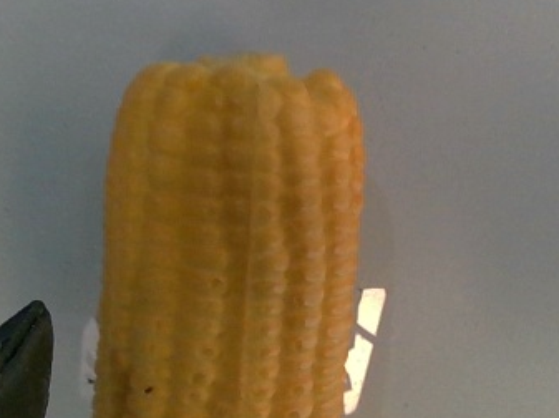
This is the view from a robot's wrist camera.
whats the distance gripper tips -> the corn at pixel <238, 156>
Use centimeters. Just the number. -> 3.2
